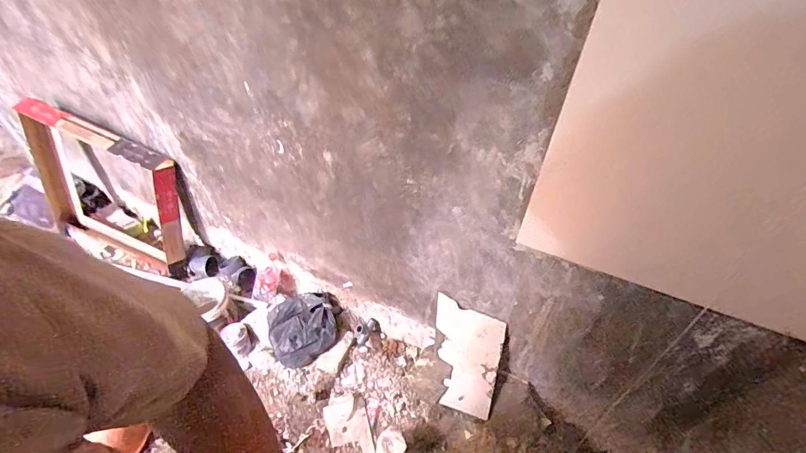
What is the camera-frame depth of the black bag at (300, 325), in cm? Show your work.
Edge pixels: (303, 293), (302, 367)
True span across the line of sight ≈ 29.0 cm
Span in the image = sqrt((303 - 302)^2 + (367 - 293)^2) = 74 px
Focal length ≈ 380 px
Distance = focal length * true span / span in the image = 380 * 29.0 / 74 = 148.9 cm
